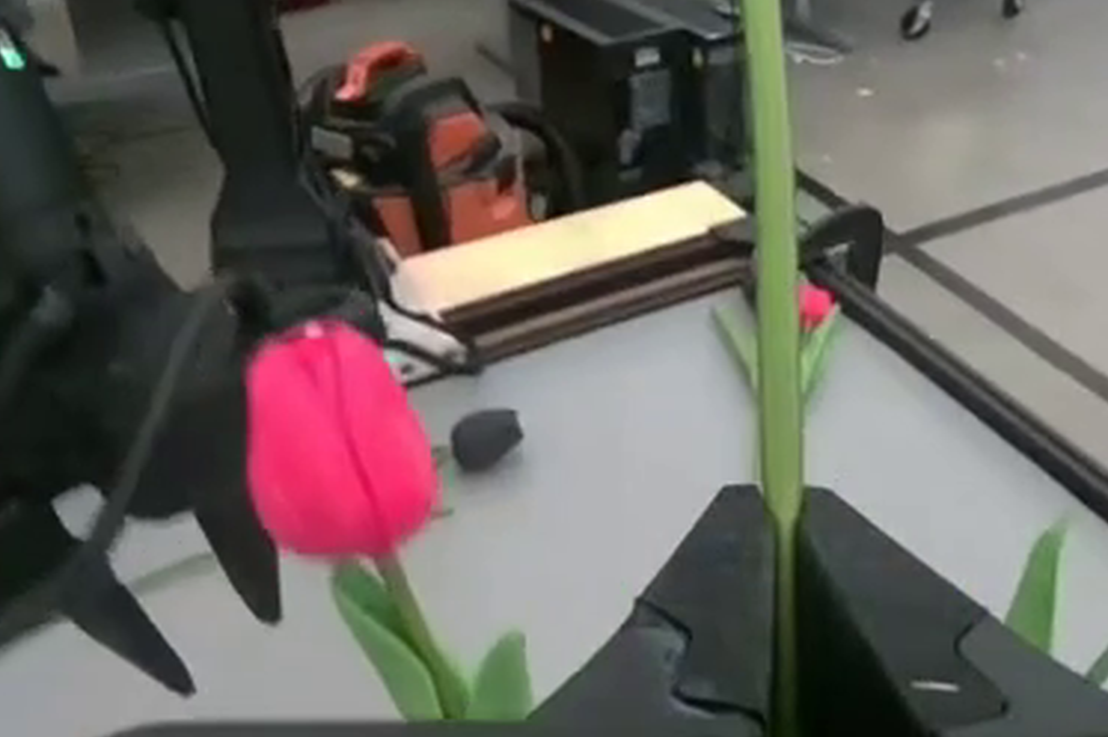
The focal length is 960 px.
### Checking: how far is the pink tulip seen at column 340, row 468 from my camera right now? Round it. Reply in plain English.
The z-distance from the camera to the pink tulip seen at column 340, row 468 is 18 cm.

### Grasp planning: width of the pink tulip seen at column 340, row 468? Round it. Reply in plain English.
The width across the pink tulip seen at column 340, row 468 works out to 3 cm.

